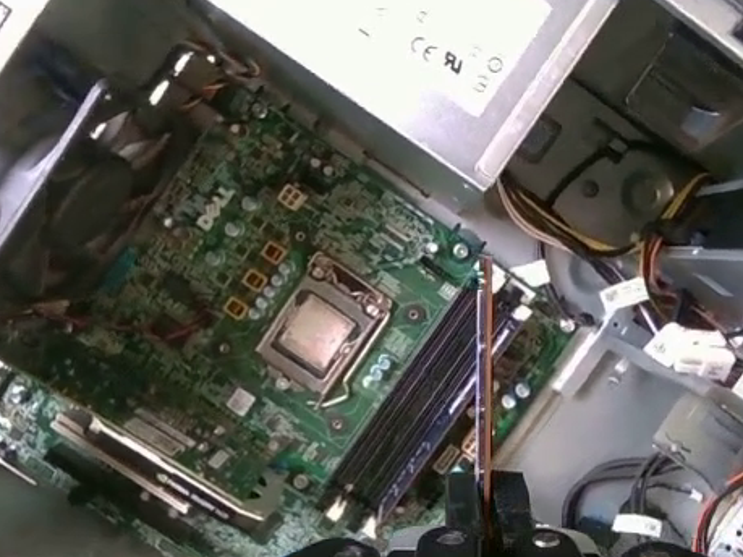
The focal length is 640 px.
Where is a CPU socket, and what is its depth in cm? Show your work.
Position in the image: (332, 316)
Opposite edges: (290, 377), (358, 276)
Apparent size = sqrt((358 - 290)^2 + (377 - 276)^2) = 122 px
True size: about 6.7 cm
Distance = focal length * true size / apparent size = 640 * 6.7 / 122 = 35.1 cm
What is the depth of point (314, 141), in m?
0.346
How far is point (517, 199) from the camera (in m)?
0.343
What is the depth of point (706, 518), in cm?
33.0
